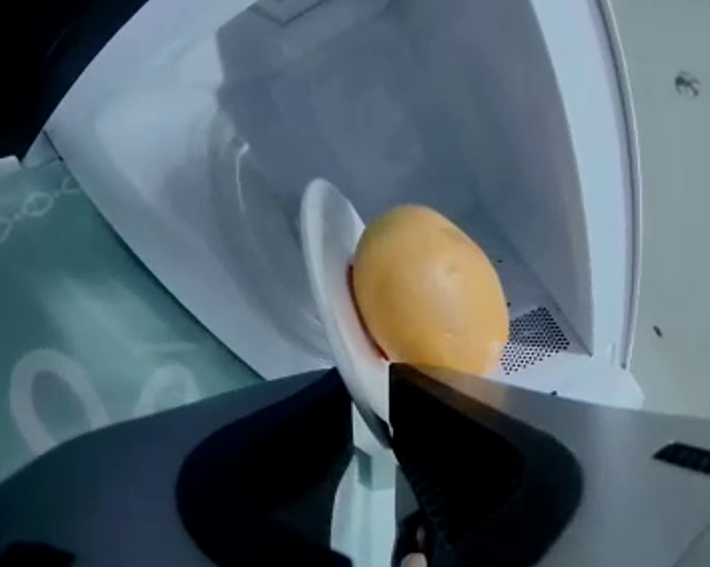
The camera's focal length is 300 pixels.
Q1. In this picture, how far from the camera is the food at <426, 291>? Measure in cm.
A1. 11.2 cm.

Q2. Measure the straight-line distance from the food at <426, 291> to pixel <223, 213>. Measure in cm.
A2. It comes to 11.7 cm.

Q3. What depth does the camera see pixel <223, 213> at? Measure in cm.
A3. The camera is 15.8 cm from pixel <223, 213>.

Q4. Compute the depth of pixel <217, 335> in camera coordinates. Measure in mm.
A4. Around 177 mm.

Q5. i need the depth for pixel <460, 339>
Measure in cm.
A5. 11.5 cm.

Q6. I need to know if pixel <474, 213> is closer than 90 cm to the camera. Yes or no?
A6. Yes.

